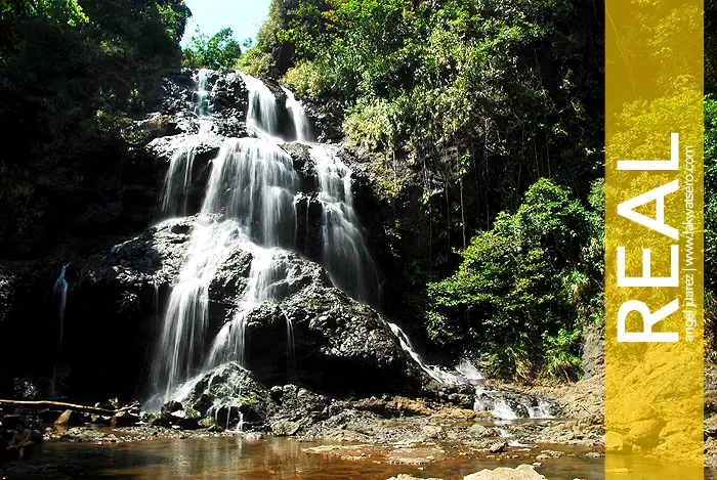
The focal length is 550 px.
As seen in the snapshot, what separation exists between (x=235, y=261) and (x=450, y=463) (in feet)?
25.7

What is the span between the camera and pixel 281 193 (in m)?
15.0

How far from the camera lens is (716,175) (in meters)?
11.1

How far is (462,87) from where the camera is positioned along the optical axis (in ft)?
56.1

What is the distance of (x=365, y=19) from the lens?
2072cm

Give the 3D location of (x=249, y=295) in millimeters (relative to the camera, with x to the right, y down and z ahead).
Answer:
(-2381, 1207, 12094)

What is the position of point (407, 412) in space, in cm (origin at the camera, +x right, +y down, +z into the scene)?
(87, 311, 996)

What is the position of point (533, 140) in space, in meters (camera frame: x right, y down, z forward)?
(5.14, -2.92, 16.31)

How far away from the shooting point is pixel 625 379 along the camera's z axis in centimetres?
904

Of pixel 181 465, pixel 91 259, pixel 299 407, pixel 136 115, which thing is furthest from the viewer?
pixel 136 115

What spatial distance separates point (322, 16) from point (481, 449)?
2180 cm

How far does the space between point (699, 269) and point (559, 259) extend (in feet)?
11.9

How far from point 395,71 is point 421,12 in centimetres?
285

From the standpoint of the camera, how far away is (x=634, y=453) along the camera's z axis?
661 centimetres

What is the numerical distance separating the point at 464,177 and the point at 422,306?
4.20m

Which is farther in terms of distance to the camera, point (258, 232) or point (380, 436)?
point (258, 232)

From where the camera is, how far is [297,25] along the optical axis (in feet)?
81.1

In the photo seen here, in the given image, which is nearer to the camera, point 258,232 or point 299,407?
point 299,407

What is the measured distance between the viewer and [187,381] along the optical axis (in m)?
11.2

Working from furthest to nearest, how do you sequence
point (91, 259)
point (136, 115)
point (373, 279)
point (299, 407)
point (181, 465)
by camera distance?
point (136, 115)
point (373, 279)
point (91, 259)
point (299, 407)
point (181, 465)

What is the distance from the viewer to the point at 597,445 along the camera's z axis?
711 cm

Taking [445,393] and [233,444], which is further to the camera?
[445,393]

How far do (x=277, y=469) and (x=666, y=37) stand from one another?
607 inches
